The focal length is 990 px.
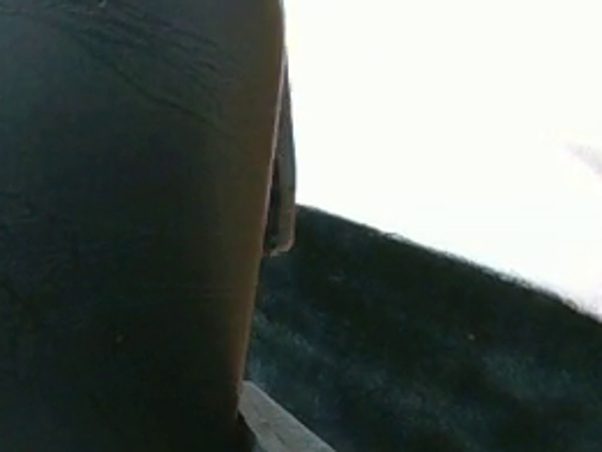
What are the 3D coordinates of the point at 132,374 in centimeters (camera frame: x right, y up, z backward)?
(-1.9, -1.7, -11.1)

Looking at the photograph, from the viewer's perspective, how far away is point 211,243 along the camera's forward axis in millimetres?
111

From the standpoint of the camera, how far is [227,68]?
0.347 ft

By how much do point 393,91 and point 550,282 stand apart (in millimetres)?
71

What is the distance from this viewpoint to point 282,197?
147 mm

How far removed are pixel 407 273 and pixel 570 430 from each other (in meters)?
0.064

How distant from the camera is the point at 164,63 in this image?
0.332 ft

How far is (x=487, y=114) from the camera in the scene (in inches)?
12.13

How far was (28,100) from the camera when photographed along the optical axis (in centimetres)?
9.8

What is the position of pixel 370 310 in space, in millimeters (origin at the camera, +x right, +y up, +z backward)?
(19, -25, -310)

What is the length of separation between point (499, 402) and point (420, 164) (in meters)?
0.072

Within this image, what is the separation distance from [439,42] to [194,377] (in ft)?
0.710

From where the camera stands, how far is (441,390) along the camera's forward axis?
30.6 cm

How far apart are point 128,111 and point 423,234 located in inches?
8.37

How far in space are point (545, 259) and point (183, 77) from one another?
0.721ft

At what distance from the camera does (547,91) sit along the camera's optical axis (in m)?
0.308

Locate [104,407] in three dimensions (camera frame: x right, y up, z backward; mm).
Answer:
(-22, -21, -111)

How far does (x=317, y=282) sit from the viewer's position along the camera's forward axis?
316mm
